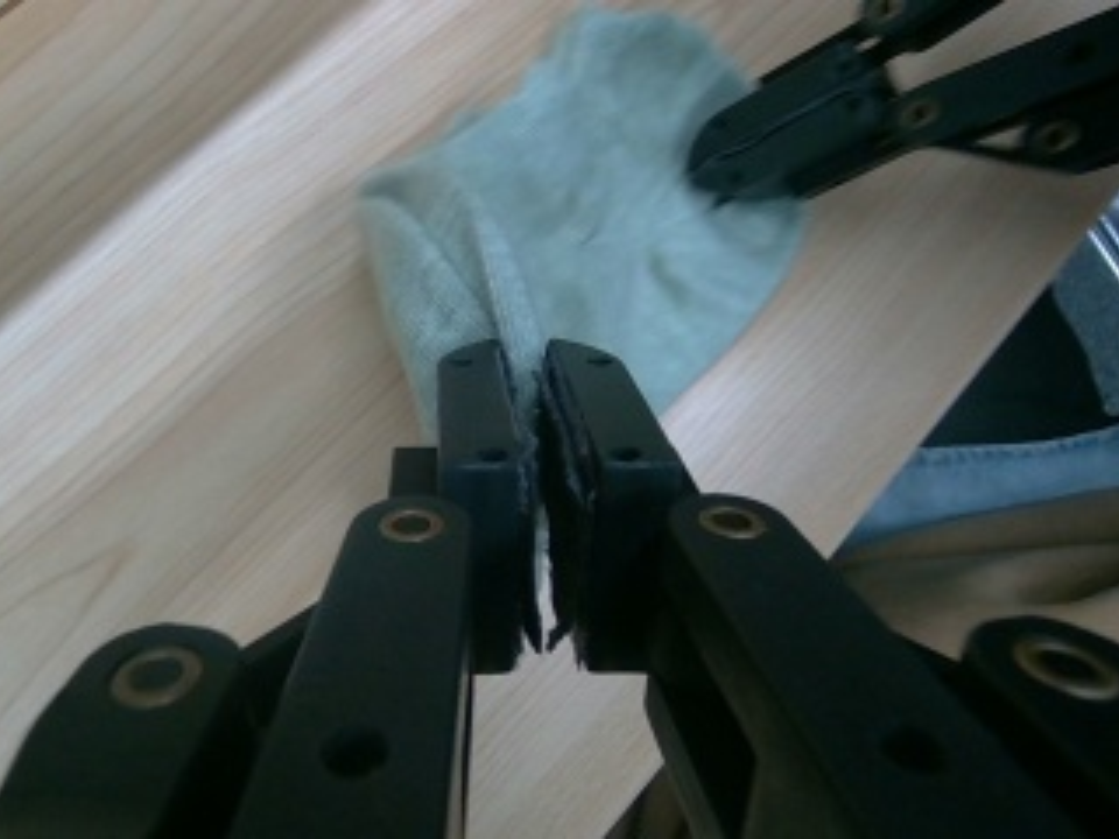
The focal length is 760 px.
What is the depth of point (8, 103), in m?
0.15
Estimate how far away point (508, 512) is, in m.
0.08
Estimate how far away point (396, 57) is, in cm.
17.0
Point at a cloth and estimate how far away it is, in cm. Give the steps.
Position in the image: (547, 235)
Edge pixels: (475, 117), (687, 385)
Size in pixels = √((687 − 475)² + (385 − 117)²) = 342 px
True size ≈ 7.8 cm
Distance from the camera = focal length × true size ÷ size in pixels = 760 × 7.8 ÷ 342 = 17.3 cm
